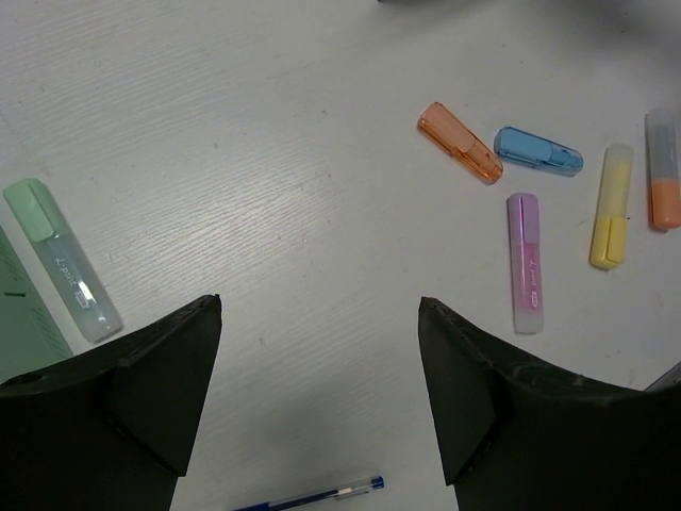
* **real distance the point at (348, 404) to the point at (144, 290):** 17 cm
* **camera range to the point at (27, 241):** 28 cm
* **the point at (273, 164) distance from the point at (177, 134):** 8 cm
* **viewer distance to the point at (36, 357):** 23 cm
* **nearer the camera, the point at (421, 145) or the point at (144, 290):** the point at (144, 290)
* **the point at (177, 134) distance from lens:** 31 cm
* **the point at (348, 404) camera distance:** 31 cm
